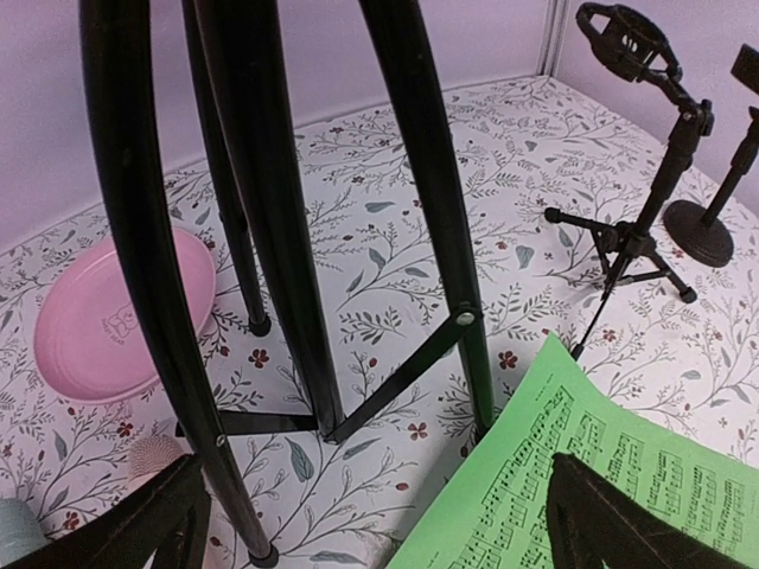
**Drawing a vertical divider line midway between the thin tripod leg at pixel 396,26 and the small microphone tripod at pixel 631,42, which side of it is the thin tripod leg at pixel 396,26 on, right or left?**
left

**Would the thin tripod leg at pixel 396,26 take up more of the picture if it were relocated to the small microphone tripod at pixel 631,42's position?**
no

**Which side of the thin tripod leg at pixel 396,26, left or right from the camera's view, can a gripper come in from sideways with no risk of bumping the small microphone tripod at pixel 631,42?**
left

